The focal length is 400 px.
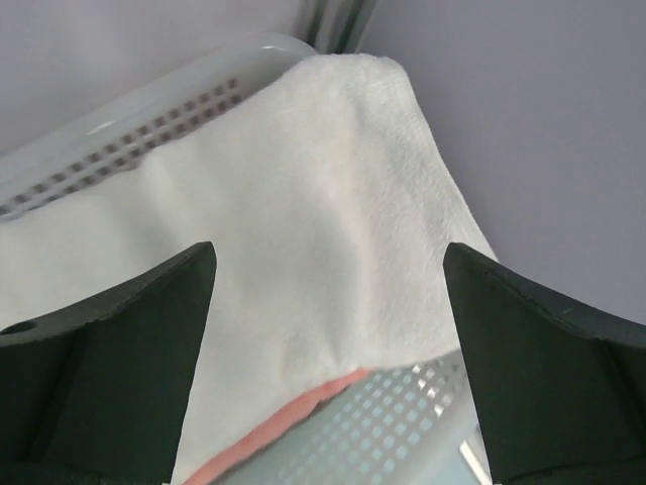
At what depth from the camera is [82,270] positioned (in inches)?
9.25

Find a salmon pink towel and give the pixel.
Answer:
(291, 416)

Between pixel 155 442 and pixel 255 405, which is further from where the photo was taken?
pixel 255 405

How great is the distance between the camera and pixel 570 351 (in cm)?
6.3

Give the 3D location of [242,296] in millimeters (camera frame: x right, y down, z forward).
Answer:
(-62, 46, 269)

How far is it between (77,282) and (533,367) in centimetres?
25.6

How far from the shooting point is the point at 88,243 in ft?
0.77

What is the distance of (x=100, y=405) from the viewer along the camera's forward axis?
0.07 metres

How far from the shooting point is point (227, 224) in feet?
0.89

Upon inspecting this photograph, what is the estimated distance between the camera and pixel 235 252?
272 mm

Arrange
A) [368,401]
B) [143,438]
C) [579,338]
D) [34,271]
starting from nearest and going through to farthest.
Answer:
[579,338]
[143,438]
[34,271]
[368,401]

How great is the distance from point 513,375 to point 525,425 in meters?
0.01

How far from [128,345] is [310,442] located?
10.55 inches

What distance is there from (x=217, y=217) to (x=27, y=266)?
11.6 cm

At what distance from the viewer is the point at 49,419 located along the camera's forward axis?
0.06 meters

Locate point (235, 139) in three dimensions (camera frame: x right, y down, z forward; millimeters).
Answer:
(-65, -63, 265)

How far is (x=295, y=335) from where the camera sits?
26.6 centimetres

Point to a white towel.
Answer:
(303,202)

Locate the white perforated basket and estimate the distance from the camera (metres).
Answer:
(424,404), 0.328 metres

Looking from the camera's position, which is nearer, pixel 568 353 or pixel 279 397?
pixel 568 353
